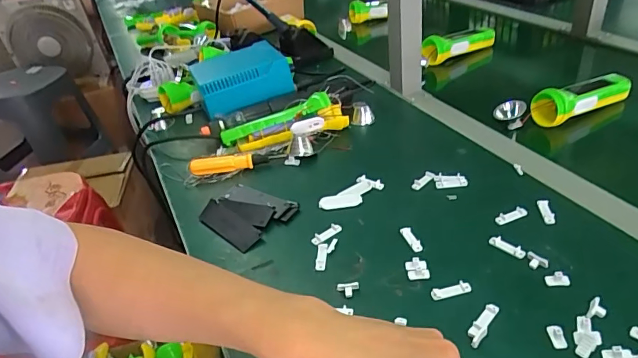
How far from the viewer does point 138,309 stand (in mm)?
324

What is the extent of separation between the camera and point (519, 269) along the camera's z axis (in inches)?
16.64

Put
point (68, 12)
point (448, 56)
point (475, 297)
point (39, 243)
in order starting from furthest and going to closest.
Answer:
point (68, 12), point (448, 56), point (475, 297), point (39, 243)

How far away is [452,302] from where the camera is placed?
0.400m

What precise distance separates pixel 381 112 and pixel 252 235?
341 millimetres

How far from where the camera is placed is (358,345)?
261 mm

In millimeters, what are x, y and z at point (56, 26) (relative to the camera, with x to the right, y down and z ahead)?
(-1234, -717, 2266)

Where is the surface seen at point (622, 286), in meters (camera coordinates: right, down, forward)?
(0.273, 0.097, 0.386)

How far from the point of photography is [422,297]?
1.353ft

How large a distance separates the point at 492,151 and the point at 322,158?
23.8cm

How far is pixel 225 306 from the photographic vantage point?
0.975ft

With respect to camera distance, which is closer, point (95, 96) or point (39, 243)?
point (39, 243)

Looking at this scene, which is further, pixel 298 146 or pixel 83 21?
pixel 83 21

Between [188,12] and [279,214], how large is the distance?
91.8cm

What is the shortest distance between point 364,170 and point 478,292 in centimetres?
24.1

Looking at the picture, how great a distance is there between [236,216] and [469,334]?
296mm

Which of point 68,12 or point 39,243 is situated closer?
point 39,243

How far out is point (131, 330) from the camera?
0.344 metres

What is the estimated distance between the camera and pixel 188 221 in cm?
56.1

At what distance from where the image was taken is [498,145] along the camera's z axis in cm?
62.1

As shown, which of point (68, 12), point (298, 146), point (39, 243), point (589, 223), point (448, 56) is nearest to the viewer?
point (39, 243)

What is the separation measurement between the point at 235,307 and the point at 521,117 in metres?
0.528

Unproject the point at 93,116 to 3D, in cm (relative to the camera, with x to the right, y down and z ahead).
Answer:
(-112.2, -30.9, 237.1)
